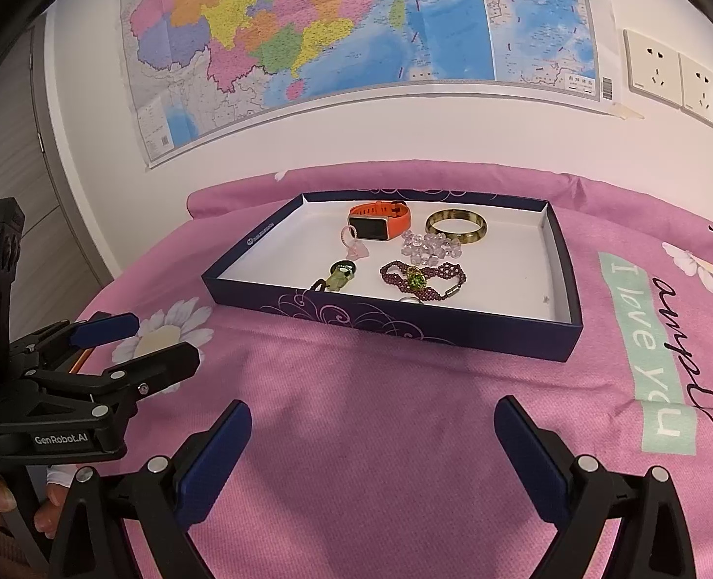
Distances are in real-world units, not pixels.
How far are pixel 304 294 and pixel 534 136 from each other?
331mm

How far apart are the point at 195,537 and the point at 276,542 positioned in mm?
50

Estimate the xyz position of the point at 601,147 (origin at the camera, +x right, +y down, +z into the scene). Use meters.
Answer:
(0.296, -0.188, 0.247)

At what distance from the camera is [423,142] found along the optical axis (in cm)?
36.0

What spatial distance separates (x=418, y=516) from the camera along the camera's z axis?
0.102 metres

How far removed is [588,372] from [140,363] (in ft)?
0.785

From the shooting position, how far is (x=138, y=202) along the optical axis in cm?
71.8

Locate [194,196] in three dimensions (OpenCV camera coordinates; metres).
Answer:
(-0.350, -0.207, 0.559)

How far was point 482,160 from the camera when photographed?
0.340 metres

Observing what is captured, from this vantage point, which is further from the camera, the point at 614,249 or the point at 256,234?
the point at 256,234

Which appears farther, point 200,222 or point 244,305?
point 200,222

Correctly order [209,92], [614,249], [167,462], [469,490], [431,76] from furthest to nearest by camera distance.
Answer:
[209,92] → [431,76] → [614,249] → [469,490] → [167,462]

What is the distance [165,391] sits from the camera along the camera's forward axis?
0.187 m

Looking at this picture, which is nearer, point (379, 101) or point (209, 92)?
point (379, 101)

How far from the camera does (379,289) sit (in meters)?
0.233

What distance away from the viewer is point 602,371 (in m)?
0.133

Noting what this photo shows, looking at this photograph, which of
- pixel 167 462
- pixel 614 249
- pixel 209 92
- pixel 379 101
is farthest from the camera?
pixel 209 92

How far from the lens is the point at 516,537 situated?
0.265 feet

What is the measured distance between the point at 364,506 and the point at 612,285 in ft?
0.814

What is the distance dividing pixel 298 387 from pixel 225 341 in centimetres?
8.6

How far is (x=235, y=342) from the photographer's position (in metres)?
0.217

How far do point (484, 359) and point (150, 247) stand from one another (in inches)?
41.55

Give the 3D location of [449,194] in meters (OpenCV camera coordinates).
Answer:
(0.098, -0.104, 0.299)
